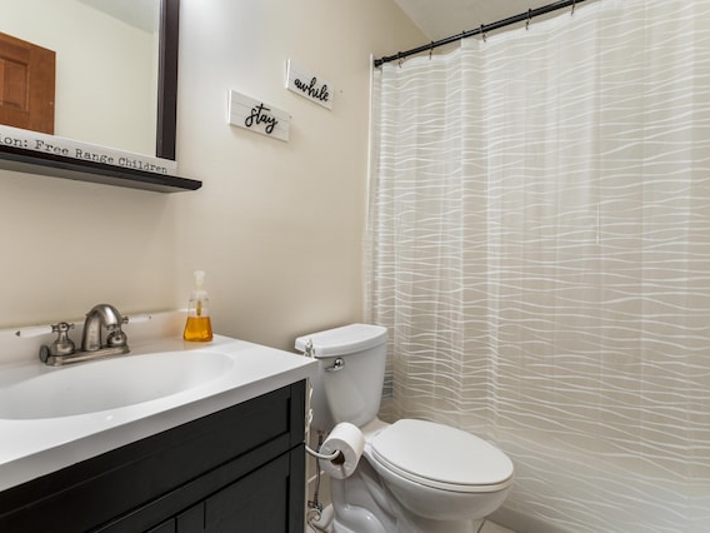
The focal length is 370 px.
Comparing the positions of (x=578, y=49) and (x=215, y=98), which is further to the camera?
(x=578, y=49)

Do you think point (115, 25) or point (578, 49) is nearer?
point (115, 25)

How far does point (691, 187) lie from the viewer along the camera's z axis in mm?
1193

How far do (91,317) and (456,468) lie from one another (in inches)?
42.5

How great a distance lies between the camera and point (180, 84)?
1.07 meters

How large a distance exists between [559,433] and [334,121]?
156 centimetres

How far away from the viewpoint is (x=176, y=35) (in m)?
1.03

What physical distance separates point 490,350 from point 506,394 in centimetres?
18

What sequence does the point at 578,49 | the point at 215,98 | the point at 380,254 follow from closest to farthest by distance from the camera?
1. the point at 215,98
2. the point at 578,49
3. the point at 380,254

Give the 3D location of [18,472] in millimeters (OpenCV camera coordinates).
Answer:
(-402, 245, 437)

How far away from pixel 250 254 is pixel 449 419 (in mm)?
1102

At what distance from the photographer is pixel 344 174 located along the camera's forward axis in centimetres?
168

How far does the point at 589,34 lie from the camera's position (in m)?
1.34

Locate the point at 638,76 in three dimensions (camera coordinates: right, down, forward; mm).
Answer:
(975, -653, 1271)

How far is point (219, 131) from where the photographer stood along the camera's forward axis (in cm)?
117

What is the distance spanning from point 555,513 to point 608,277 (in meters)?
0.93

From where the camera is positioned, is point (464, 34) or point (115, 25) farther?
point (464, 34)

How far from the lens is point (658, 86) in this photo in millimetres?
1245

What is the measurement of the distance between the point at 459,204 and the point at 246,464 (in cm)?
127

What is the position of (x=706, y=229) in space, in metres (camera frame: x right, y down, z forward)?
(1.12, -0.12, 1.18)

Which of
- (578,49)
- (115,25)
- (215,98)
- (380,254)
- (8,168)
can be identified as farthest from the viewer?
(380,254)

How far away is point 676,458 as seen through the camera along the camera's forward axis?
123cm

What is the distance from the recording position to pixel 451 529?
46.1 inches
